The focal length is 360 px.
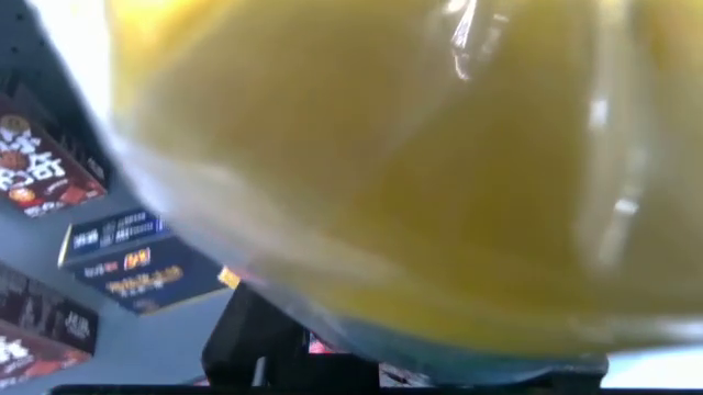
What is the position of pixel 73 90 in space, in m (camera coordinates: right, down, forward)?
(-0.285, -0.113, 0.373)

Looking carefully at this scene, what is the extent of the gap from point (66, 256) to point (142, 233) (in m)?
0.054

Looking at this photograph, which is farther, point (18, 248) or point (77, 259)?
point (18, 248)

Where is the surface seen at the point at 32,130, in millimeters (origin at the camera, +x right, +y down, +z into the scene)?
(-298, -66, 340)

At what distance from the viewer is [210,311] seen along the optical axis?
33.3 cm

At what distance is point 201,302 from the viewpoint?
0.339m

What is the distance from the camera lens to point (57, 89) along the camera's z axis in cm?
36.6

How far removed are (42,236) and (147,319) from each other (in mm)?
178

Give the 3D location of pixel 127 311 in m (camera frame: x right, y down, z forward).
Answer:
(-0.196, 0.097, 0.320)

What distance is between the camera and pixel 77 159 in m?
0.387

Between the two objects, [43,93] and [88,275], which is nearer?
[88,275]

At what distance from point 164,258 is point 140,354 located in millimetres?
108

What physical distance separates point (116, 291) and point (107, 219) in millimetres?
63

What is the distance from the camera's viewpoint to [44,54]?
0.339m

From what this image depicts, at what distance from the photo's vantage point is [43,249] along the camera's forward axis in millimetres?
386

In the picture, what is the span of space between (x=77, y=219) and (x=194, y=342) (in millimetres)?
221

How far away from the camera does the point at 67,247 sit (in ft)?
0.853

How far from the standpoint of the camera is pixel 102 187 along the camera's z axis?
41.7 centimetres

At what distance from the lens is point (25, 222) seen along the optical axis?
40.9 centimetres

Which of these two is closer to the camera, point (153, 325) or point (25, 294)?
point (25, 294)

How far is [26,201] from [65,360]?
194 mm
